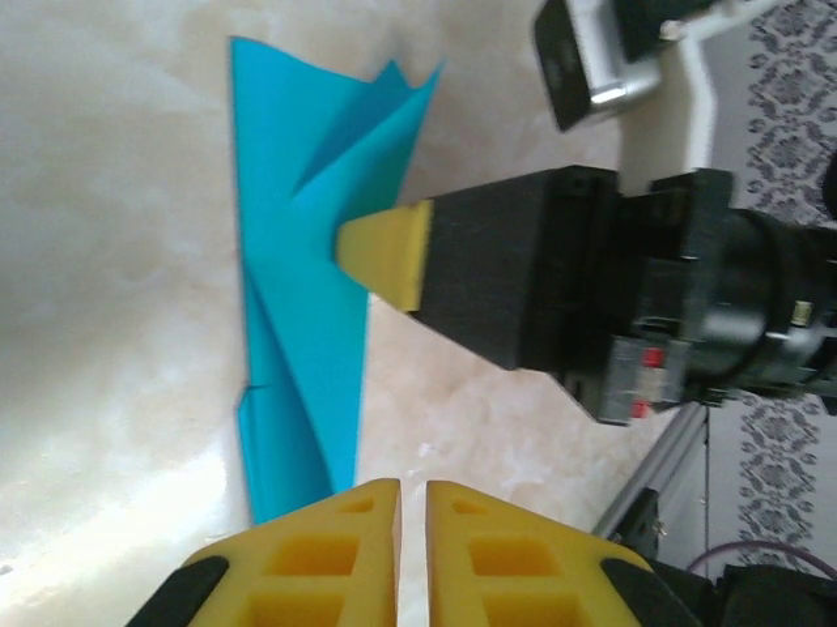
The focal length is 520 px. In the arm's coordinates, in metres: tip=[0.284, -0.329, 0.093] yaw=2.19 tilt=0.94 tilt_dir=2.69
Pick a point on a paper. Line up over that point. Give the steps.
Paper: pixel (323, 137)
Spot straight below the gripper: (201, 430)
Offset right in the picture ~ 0.041 m
Offset up in the picture ~ 0.089 m
Picture right, in the arm's axes = (cos(yaw), sin(yaw)) = (cos(2.19), sin(2.19)) = (-0.580, 0.814)
Picture up, in the arm's axes = (-sin(yaw), cos(yaw)) = (-0.814, -0.580)
Move = offset right * picture right + offset up * picture up = 0.041 * (-0.580, 0.814) + 0.089 * (-0.814, -0.580) = (-0.096, -0.018) m
New position = tip + move = (0.284, -0.329) + (-0.096, -0.018) = (0.188, -0.347) m
Length of the move = sqrt((-0.096)**2 + (-0.018)**2) = 0.098 m
Lined up before the move (within 0.02 m)? 0.098 >= 0.02, so no
